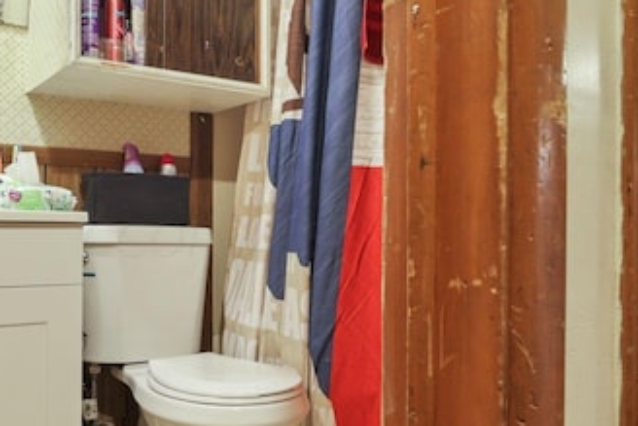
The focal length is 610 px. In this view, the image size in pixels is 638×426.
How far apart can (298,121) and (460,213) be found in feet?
3.99

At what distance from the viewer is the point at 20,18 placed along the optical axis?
1603mm

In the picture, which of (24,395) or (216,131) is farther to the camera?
(216,131)

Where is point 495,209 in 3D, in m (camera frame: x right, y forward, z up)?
(0.12, 0.47, 0.00)

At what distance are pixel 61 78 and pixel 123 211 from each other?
380mm

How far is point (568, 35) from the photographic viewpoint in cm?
48

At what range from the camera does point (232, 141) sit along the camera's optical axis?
6.73 feet

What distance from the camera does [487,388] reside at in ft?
1.51

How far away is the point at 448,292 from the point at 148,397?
3.46 ft

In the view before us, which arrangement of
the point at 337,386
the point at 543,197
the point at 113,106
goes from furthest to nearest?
the point at 113,106
the point at 337,386
the point at 543,197

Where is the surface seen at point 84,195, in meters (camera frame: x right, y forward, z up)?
(-0.66, 1.64, 0.05)

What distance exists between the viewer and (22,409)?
1191 mm

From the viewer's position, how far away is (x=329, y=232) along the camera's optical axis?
1522mm

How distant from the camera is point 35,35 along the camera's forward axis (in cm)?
155

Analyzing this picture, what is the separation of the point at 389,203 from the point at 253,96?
51.6 inches

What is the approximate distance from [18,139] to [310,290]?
895mm

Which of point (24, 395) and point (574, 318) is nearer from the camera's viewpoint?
point (574, 318)

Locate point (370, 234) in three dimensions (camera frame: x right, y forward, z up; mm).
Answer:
(113, 1506, -52)

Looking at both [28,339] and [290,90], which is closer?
[28,339]

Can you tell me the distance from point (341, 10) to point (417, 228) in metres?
1.16

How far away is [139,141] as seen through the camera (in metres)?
1.83

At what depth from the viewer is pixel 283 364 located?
5.28 feet

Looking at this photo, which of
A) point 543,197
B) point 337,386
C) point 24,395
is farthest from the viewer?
point 337,386
